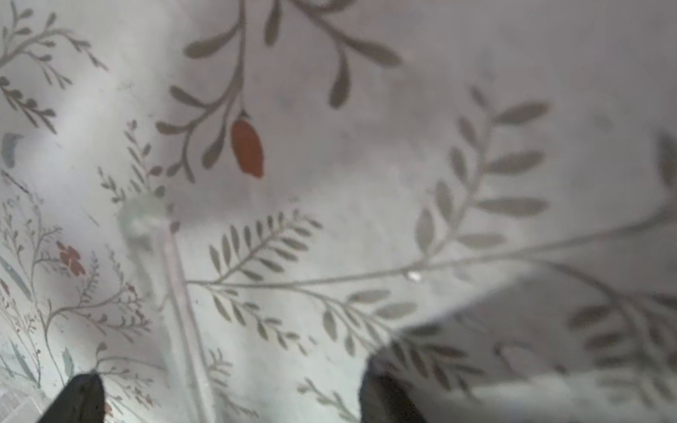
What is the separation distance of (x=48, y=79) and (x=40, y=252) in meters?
0.085

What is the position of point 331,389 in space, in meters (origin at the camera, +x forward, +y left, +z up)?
(0.115, 0.003, -0.034)

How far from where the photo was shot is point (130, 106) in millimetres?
97

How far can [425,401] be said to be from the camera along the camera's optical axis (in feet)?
0.331

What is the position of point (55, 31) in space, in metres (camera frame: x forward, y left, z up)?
(0.095, 0.062, 0.036)

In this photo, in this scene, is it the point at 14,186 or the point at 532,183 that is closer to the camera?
the point at 532,183

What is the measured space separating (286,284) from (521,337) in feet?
0.138

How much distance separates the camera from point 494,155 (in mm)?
67

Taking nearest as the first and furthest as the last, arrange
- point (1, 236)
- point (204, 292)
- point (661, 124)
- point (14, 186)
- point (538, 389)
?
point (661, 124), point (538, 389), point (204, 292), point (14, 186), point (1, 236)

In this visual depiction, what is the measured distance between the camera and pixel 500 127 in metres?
0.065

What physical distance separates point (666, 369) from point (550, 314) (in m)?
0.013

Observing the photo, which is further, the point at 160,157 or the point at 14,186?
the point at 14,186

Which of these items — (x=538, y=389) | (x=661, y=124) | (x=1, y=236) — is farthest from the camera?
(x=1, y=236)

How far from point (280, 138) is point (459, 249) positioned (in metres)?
0.031

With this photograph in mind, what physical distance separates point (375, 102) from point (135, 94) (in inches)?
2.07

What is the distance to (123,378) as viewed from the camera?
184 millimetres

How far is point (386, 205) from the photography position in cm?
8.0

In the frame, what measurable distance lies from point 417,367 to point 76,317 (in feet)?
0.453

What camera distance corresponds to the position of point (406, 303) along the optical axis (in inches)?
3.52

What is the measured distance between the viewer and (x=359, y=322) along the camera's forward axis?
0.098 metres

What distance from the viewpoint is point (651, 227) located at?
6.4cm

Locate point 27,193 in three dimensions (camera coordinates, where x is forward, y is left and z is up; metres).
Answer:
(0.148, 0.102, 0.004)
